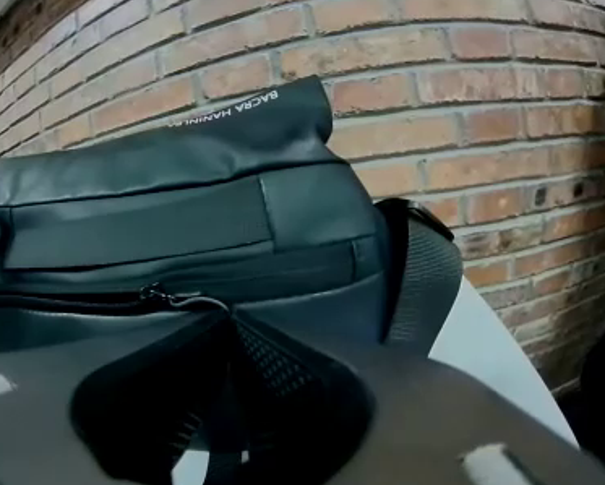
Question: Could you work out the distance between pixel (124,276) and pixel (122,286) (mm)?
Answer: 8 millimeters

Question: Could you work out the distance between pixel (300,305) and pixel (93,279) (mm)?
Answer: 120 millimeters

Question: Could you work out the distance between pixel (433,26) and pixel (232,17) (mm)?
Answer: 287 millimeters

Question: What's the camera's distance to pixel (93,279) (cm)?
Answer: 11.2 centimeters

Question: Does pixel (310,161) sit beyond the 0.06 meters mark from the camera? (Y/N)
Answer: Y

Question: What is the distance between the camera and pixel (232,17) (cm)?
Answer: 24.7 centimeters

